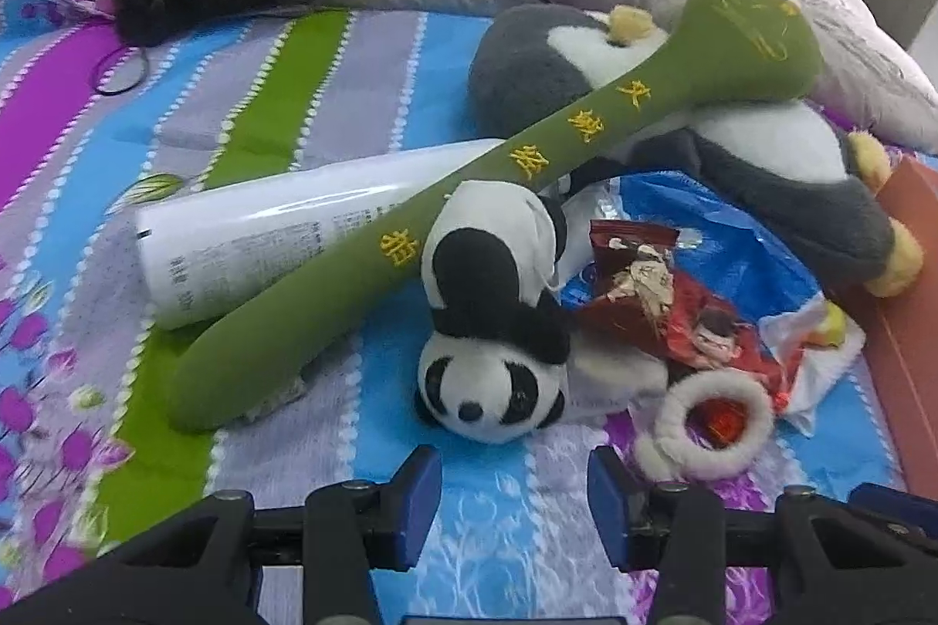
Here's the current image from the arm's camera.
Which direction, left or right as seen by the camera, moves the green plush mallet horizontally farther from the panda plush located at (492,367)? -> right
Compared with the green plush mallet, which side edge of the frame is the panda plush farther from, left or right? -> right
